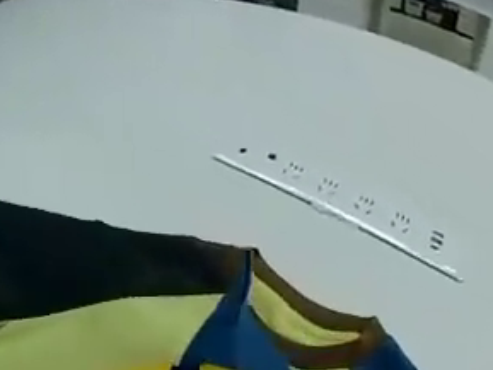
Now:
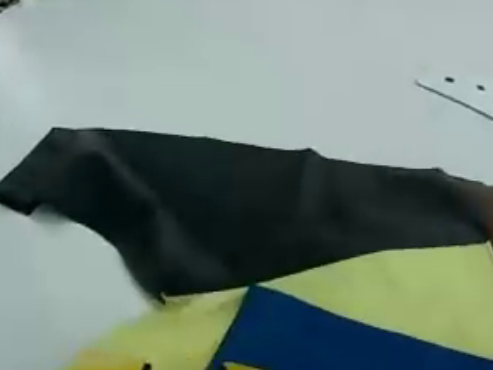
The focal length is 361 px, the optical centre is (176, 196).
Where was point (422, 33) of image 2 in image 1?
[250, 100]
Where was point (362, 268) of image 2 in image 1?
[118, 308]
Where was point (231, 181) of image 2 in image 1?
[46, 242]
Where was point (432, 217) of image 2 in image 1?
[181, 273]
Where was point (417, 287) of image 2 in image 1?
[155, 323]
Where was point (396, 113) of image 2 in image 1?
[186, 185]
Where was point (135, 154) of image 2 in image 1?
out of view
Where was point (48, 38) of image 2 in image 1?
out of view
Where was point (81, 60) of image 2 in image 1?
out of view
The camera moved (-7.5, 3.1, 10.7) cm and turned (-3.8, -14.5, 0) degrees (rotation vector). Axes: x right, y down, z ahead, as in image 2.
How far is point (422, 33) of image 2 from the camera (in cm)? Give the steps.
In image 1: (250, 100)
Lens distortion: too large to triangulate
Depth ≈ 32.5 cm
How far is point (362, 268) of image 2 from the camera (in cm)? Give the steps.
In image 1: (118, 308)
Lens distortion: too large to triangulate
Depth ≈ 17.1 cm
